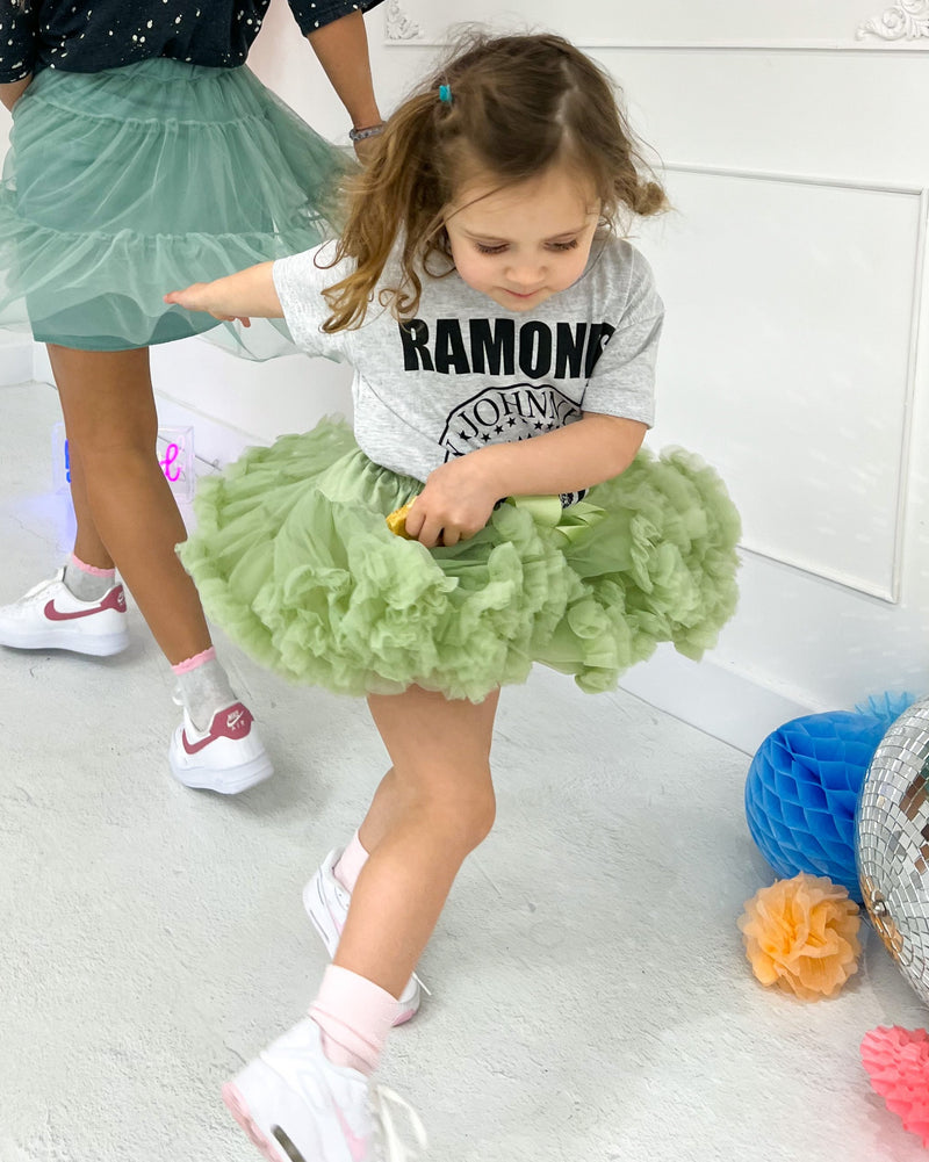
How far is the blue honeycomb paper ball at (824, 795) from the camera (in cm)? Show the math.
Edges: (911, 695), (857, 904)
Actual size ≈ 23.4 cm
Size in the image = sqrt((911 - 857)^2 + (904 - 695)^2) = 216 px
Focal length ≈ 1250 px
Distance = focal length * actual size / size in the image = 1250 * 23.4 / 216 = 135.4 cm
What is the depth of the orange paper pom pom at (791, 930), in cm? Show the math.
Edges: (799, 873), (799, 999)
Actual size ≈ 12.8 cm
Size in the image = 999 - 873 = 126 px
Distance = focal length * actual size / size in the image = 1250 * 12.8 / 126 = 127.0 cm
